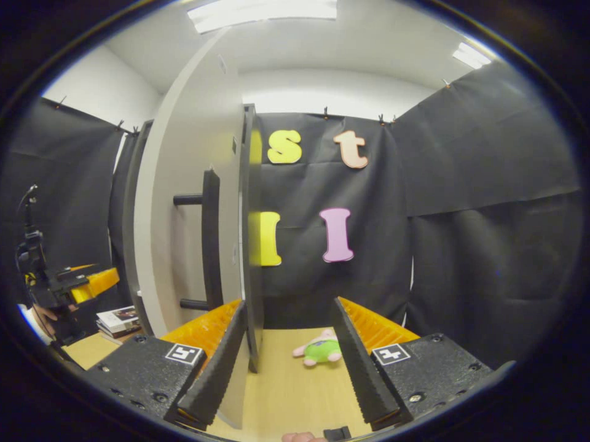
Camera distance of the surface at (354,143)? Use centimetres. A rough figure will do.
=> 104 centimetres from the camera.
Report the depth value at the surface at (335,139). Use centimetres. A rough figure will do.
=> Depth: 105 centimetres.
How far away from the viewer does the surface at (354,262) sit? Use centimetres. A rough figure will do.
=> Roughly 95 centimetres from the viewpoint.
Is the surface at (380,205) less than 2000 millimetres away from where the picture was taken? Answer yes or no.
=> yes
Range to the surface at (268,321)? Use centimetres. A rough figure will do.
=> 86 centimetres, roughly.
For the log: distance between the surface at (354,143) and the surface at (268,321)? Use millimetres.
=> approx 1210 millimetres
